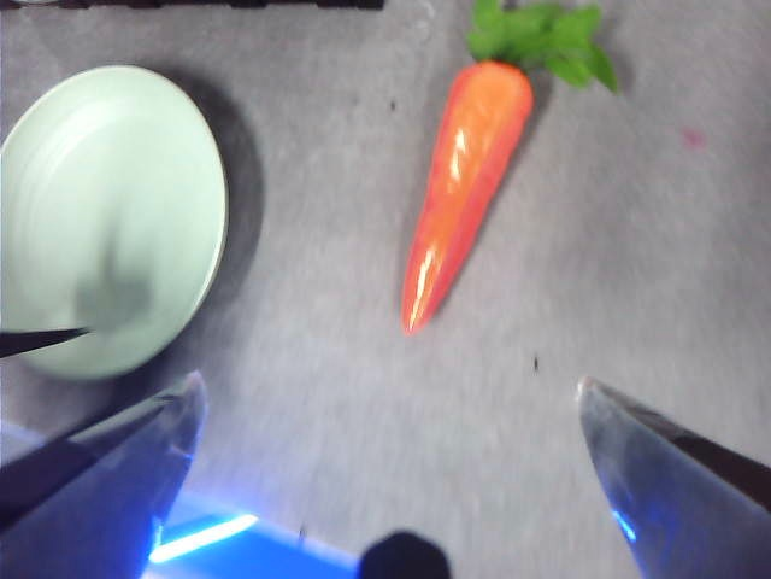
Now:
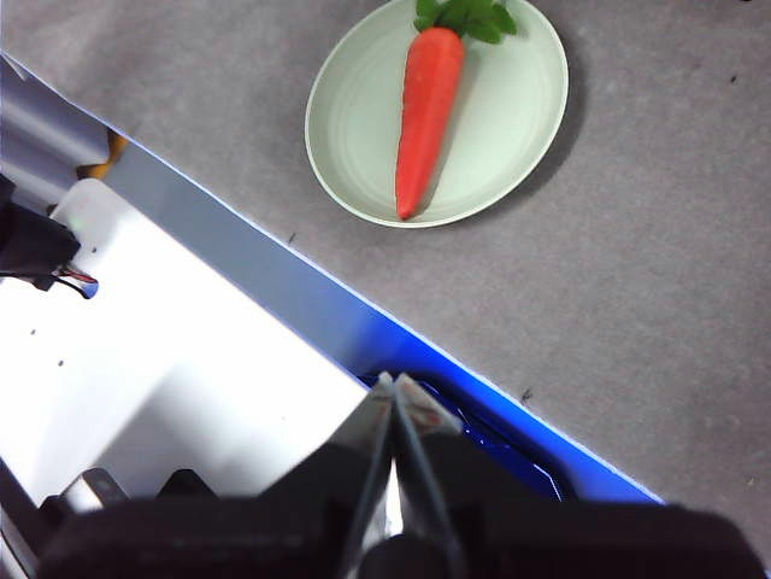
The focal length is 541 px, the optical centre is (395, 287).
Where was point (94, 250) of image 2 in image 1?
out of view
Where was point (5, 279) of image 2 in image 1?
out of view
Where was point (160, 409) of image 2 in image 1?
out of view
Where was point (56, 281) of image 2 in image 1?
out of view
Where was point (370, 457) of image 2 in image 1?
on the gripper
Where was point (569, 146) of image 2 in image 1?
[262, 232]
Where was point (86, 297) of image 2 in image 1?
out of view
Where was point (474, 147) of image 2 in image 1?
[170, 263]
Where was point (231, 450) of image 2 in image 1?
out of view
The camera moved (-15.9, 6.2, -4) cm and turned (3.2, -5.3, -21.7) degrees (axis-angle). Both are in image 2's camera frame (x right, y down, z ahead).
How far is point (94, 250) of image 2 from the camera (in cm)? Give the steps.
Match in image 1: out of view, so can't triangulate
Depth by eye ≈ 51.2 cm
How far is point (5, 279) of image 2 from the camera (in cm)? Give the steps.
Match in image 1: out of view, so can't triangulate
Depth by eye ≈ 53.7 cm
